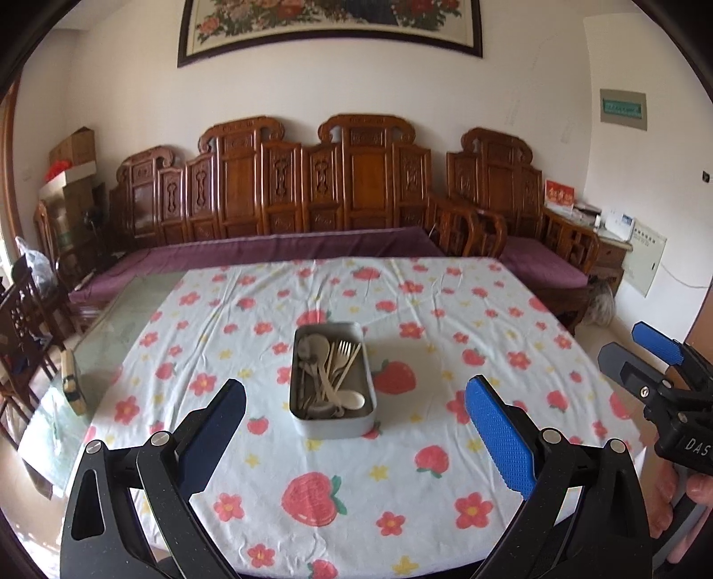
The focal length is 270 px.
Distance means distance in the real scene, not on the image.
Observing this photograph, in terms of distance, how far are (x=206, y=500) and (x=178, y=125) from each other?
5.894 ft

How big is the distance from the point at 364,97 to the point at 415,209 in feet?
2.302

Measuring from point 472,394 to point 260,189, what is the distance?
4.881 feet

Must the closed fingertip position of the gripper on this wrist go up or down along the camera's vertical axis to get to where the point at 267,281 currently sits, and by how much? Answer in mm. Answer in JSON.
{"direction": "up", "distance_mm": 97}

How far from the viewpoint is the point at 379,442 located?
36.0 cm

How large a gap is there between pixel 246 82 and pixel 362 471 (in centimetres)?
173.7

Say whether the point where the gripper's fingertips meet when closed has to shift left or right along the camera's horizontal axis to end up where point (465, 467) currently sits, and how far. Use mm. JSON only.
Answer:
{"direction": "right", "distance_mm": 155}

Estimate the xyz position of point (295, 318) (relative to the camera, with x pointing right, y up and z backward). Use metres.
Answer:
(-0.136, -0.034, -0.607)

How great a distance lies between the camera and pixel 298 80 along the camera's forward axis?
3.589ft

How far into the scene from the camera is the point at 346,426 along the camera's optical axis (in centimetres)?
34.2

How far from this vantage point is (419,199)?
1.396 m

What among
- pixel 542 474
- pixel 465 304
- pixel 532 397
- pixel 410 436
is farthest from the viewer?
pixel 465 304

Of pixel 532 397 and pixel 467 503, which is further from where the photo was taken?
pixel 532 397

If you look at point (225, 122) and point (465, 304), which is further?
point (225, 122)

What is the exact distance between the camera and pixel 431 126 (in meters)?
1.268

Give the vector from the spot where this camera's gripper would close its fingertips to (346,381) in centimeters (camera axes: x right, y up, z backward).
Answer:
(-1.6, -9.9, -32.7)

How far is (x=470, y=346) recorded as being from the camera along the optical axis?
52.8 centimetres

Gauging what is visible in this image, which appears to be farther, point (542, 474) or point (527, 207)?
point (527, 207)

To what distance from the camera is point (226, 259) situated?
3.744ft

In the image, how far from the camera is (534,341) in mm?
532

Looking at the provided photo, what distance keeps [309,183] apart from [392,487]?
1.387 m

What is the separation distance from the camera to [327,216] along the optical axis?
4.597ft

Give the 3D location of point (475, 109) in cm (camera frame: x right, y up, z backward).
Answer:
(70.0, 113.9, -119.9)

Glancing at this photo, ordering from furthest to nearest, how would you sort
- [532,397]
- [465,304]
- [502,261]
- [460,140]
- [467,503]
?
[460,140] → [502,261] → [465,304] → [532,397] → [467,503]

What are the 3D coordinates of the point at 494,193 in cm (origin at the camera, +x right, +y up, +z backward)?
(82.8, 65.2, -139.3)

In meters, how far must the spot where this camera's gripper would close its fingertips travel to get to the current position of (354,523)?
0.266

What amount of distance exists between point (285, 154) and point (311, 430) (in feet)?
4.492
